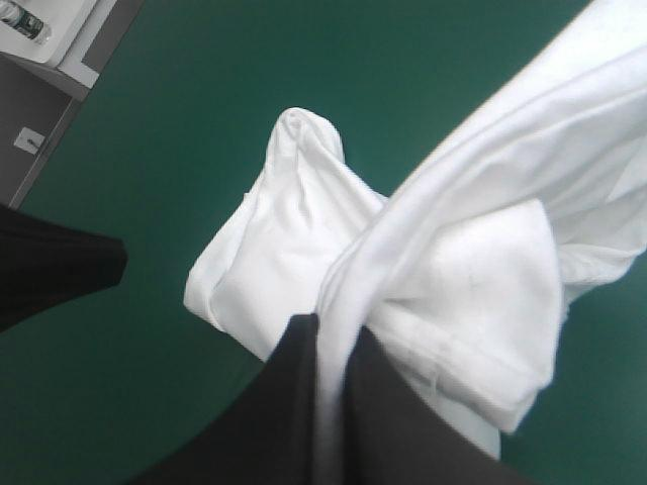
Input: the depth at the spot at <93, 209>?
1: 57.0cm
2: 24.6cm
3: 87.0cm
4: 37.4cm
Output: 1
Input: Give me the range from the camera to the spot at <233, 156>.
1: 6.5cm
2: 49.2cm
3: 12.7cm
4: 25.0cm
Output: 2
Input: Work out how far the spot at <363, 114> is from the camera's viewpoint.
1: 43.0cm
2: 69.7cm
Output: 1
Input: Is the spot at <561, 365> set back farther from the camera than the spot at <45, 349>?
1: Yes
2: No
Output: 2
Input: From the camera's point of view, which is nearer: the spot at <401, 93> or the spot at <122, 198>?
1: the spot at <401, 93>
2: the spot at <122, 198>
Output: 1
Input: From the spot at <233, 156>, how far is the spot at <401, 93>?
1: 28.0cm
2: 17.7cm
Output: 2
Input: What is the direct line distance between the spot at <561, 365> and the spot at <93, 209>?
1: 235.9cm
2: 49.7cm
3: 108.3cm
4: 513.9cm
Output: 2
